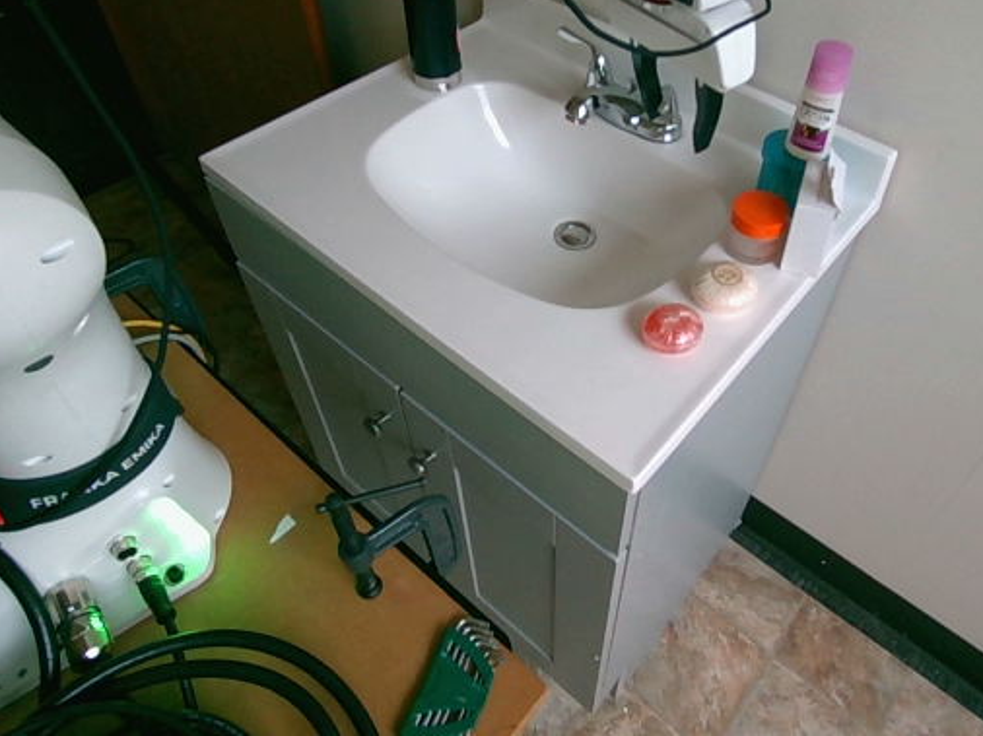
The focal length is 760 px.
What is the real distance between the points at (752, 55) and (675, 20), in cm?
8.3
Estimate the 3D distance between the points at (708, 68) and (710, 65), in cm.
0.6
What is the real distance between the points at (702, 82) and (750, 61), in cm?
5.8
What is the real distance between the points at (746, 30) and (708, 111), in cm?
10.4
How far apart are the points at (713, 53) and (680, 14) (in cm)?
5.3
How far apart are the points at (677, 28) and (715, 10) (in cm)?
6.4
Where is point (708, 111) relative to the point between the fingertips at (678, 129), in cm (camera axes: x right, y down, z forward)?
2.0, -0.4, -7.2
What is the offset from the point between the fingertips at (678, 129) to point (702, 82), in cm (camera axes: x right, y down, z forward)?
1.0, -2.6, -9.7
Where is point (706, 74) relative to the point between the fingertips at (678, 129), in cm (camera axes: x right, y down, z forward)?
1.0, -2.8, -12.1
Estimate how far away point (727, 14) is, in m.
0.651
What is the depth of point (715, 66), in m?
0.683
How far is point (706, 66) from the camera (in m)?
0.697
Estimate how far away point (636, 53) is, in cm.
80.4
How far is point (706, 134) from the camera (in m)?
0.776
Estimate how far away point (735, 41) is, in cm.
66.1
